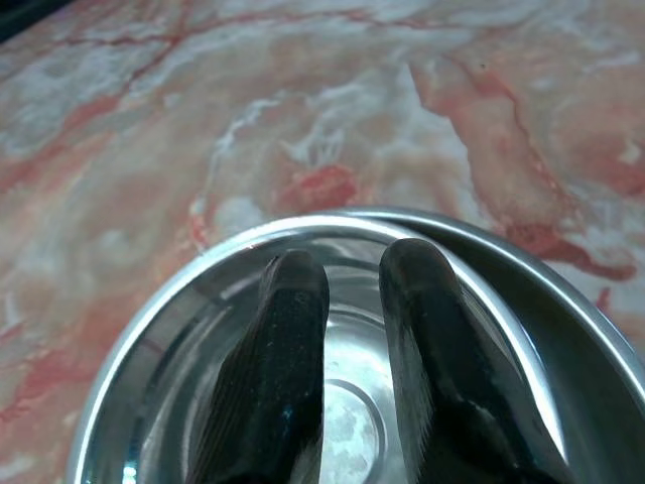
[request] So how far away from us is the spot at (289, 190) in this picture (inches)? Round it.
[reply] 10
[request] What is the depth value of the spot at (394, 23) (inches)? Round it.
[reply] 13
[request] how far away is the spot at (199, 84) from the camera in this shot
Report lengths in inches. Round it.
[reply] 14
